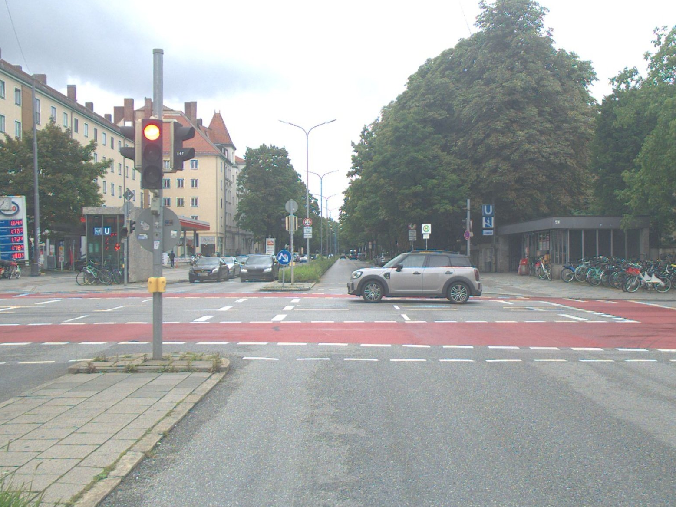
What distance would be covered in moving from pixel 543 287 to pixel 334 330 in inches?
728

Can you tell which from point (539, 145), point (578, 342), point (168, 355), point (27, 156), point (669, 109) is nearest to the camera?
point (168, 355)

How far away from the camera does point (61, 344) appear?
12379 millimetres

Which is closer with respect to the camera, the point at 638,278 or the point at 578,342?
the point at 578,342

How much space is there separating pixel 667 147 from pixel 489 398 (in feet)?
81.5

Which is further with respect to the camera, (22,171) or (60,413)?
(22,171)

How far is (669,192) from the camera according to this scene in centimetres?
3270

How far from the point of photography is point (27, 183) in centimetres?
4918

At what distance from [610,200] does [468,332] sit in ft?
96.9

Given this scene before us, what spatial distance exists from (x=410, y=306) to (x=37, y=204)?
33629 mm

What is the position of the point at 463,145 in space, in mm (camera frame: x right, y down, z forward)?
(9064, -7436, 50195)

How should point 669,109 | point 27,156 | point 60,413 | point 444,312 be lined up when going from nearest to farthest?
point 60,413, point 444,312, point 669,109, point 27,156

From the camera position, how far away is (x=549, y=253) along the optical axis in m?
38.3

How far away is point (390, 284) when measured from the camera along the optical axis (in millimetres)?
21752

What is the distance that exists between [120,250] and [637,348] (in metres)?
30.6

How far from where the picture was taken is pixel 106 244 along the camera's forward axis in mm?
37087

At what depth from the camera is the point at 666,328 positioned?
563 inches

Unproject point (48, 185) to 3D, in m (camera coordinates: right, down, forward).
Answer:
(-20.37, -4.58, 50.13)

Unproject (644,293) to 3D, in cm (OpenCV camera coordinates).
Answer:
(1162, 146, 2620)

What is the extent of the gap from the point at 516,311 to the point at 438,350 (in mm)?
8083

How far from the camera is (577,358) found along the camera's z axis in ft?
33.7

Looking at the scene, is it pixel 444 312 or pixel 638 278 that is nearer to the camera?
pixel 444 312

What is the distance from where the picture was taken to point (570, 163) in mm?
45953
